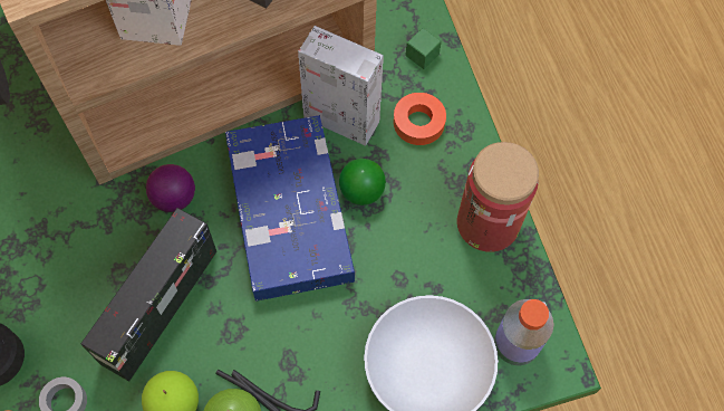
How far away does the ball located at column 362, row 181 sit from the point where this was shot? No need to be exact.

The depth is 1092 mm.

What distance is point column 498, row 116 from the camera at? No need to be exact.

It's 2167 mm away.

Does point column 711, row 10 lie farther from the camera than point column 689, row 360?

Yes

What distance is point column 347, row 94 from the camera at? No need to be exact.

Estimated at 1081 mm.

How much distance separates the camera from point column 430, row 102? No need to be exact.

About 1179 mm from the camera.

how far away is point column 198, row 229 from the camera in this shot
No need to be exact.

It's about 1029 mm away.

Let me check the distance from the ball located at column 362, row 181 to point column 198, row 229. No need to be exact.

About 201 mm apart.

Find the real distance, not the image one, between point column 430, row 102 and point column 689, row 360. No need to be exact.

The distance is about 1063 mm.

